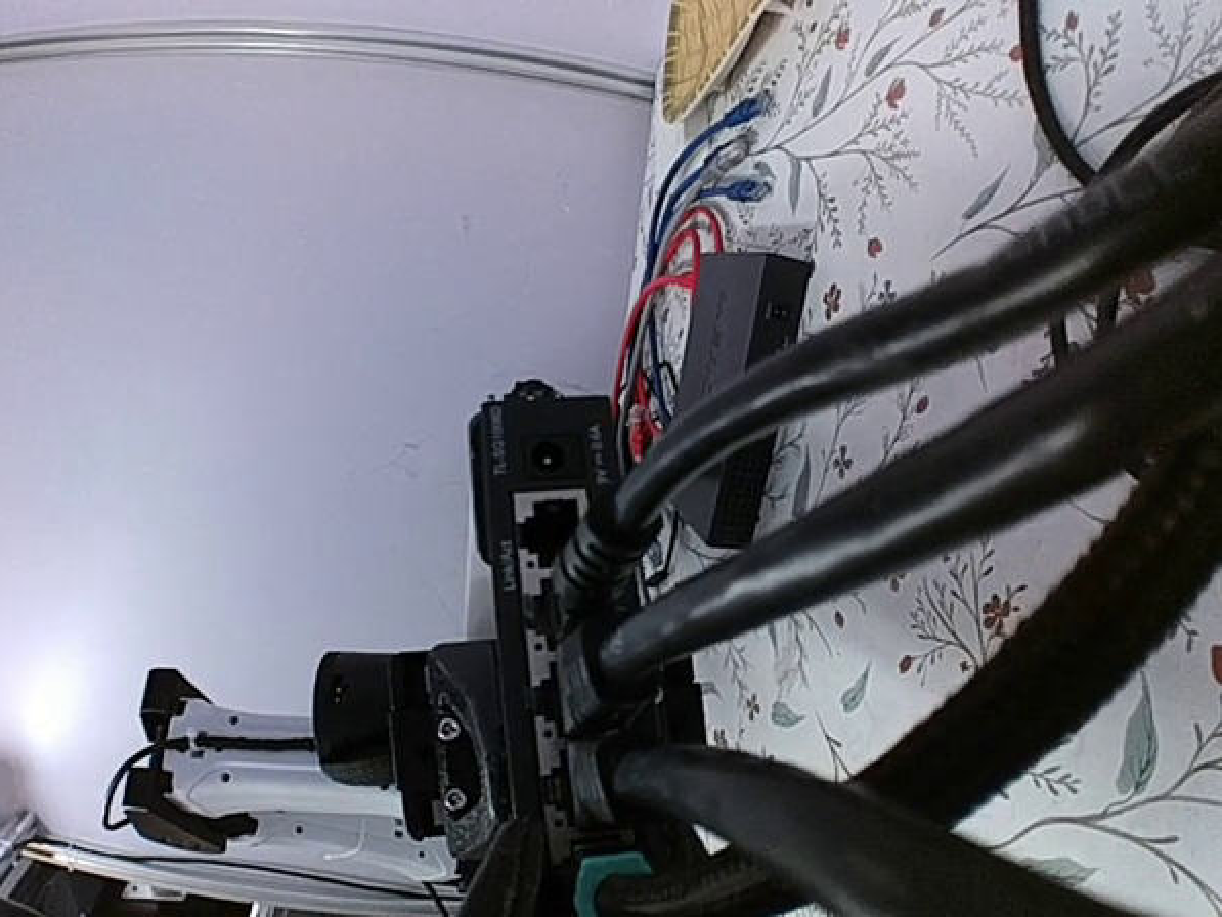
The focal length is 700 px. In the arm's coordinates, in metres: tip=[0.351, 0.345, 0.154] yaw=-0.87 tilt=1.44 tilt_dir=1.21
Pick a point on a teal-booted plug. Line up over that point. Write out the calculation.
Teal-booted plug: pixel (596, 868)
Where the gripper would land: (1160, 768)
Offset right in the image ~ 0.020 m (measured parallel to the ground, though from here the point appears left of the landing spot)
Offset up in the image ~ -0.005 m
Image right, in the arm's axes = (cos(yaw), sin(yaw)) = (cos(-0.87), sin(-0.87)) = (0.645, -0.764)
Image up, in the arm's axes = (-sin(yaw), cos(yaw)) = (0.764, 0.645)
Move = offset right * image right + offset up * image up = 0.020 * (0.645, -0.764) + (-0.005) * (0.764, 0.645) = (0.009, -0.019) m
Target = tip + move = (0.351, 0.345) + (0.009, -0.019) = (0.360, 0.326) m
Distance to move = sqrt(0.009**2 + (-0.019)**2) = 0.021 m
Lined up before the move (within 0.02 m)? 0.021 >= 0.02, so no
